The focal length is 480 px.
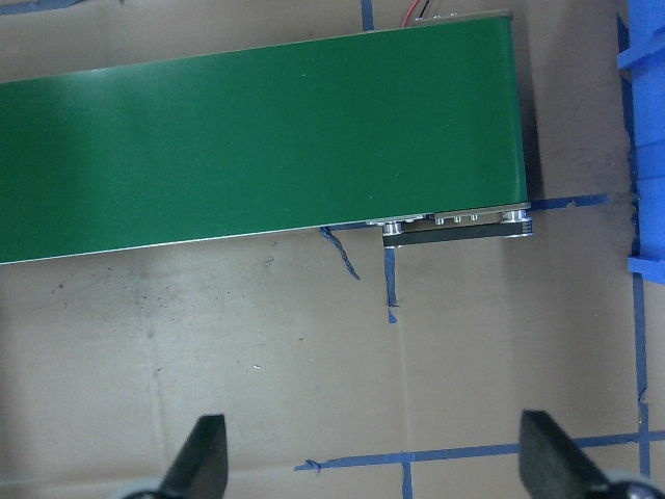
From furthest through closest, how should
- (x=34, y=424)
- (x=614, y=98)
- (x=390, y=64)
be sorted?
(x=34, y=424) > (x=614, y=98) > (x=390, y=64)

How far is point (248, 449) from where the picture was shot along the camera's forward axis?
1.611ft

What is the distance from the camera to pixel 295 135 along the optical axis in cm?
39.7

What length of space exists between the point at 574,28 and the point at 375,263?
0.288m

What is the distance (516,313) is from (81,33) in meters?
0.501

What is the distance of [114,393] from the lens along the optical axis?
490 millimetres

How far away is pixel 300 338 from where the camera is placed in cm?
48.1

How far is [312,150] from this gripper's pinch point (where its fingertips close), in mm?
276

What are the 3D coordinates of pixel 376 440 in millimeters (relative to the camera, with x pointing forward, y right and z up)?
(486, 42, -192)

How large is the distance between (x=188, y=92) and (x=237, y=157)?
0.217 feet

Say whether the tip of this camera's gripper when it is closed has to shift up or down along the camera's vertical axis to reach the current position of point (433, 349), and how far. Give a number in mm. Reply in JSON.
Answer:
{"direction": "down", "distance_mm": 41}

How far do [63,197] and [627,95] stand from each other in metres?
0.514

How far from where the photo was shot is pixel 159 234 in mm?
403

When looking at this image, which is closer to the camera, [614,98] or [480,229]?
[480,229]

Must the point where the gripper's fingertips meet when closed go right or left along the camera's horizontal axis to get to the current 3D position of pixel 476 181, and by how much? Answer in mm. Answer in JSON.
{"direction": "right", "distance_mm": 103}

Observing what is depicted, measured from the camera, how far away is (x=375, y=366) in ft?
1.577

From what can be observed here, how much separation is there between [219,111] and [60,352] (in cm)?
29.9

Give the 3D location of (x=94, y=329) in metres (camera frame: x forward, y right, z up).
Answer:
(0.486, -0.242, -0.080)

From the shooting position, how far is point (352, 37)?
38.8 cm

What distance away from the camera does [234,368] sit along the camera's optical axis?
0.485m

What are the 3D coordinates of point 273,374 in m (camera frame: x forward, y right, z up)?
(0.484, -0.061, -0.125)

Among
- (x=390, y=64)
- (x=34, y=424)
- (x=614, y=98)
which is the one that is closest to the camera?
(x=390, y=64)

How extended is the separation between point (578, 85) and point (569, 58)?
26 millimetres

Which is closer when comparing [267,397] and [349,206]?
[349,206]

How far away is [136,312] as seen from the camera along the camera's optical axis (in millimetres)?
483

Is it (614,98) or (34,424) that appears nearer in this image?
(614,98)

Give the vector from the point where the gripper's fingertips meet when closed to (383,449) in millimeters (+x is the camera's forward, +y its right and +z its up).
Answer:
(327, 38, -144)
